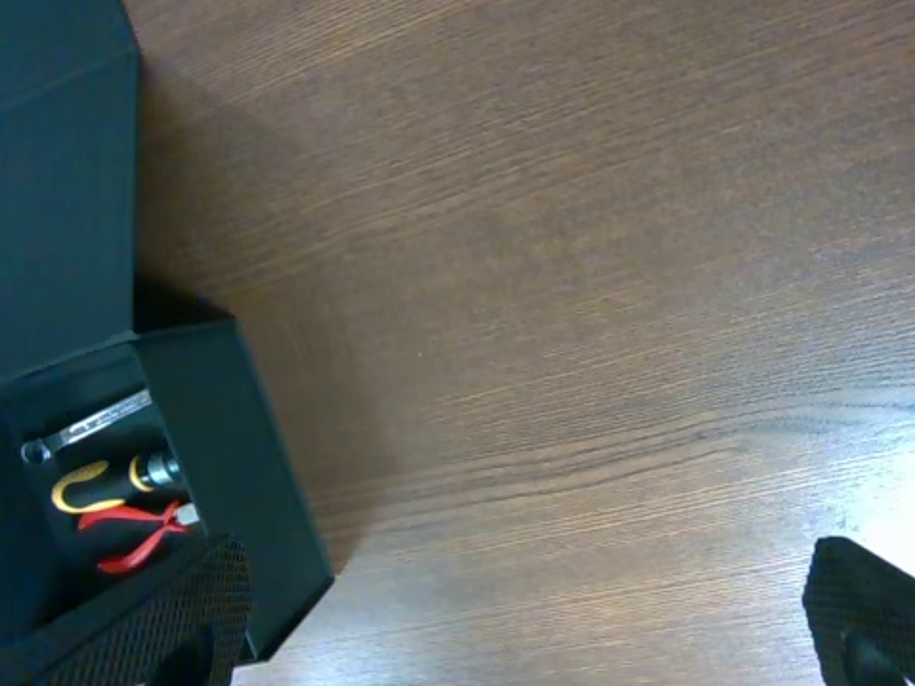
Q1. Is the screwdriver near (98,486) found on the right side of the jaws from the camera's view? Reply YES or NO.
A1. NO

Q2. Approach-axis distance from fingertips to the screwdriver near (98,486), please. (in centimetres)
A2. around 23.8 centimetres

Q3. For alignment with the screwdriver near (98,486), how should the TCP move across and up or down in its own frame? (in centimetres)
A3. left by 27.0 centimetres, down by 17.2 centimetres

